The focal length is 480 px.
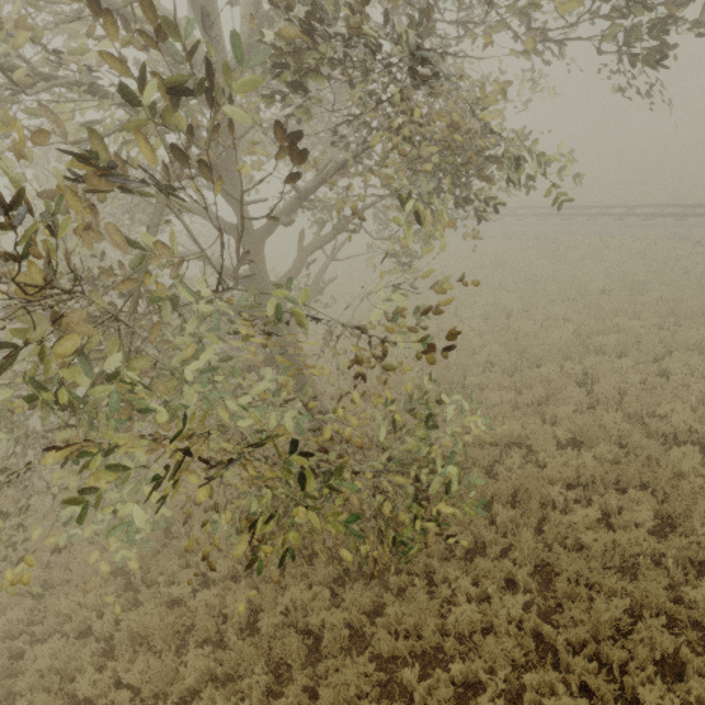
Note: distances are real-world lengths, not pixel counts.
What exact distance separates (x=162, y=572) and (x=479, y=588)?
5915mm

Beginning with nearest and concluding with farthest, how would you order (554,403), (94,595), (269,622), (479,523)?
(269,622)
(479,523)
(94,595)
(554,403)

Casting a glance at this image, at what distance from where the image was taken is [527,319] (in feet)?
50.5

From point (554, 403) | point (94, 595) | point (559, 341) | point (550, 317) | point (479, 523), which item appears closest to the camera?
point (479, 523)

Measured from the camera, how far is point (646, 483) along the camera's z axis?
8680 millimetres

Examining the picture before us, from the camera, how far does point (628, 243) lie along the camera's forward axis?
19.9 meters

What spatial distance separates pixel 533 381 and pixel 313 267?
1522 centimetres

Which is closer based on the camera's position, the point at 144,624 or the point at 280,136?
the point at 280,136

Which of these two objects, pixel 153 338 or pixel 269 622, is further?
pixel 269 622

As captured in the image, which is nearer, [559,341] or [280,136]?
[280,136]

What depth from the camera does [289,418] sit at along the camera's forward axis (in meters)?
4.99

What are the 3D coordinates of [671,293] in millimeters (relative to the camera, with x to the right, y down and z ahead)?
(10207, -1866, 14912)

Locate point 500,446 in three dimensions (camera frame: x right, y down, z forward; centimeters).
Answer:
(328, 208, 1042)

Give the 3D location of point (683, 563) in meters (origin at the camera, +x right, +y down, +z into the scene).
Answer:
(5.28, 3.38, 7.27)

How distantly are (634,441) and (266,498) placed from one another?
8.52 m

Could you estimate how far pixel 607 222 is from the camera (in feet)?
71.7

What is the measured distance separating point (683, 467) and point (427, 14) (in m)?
8.55

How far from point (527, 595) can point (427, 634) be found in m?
1.57

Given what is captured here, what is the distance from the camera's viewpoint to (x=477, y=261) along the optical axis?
21152mm

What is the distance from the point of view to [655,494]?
8015 mm

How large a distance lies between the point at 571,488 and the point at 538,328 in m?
6.36
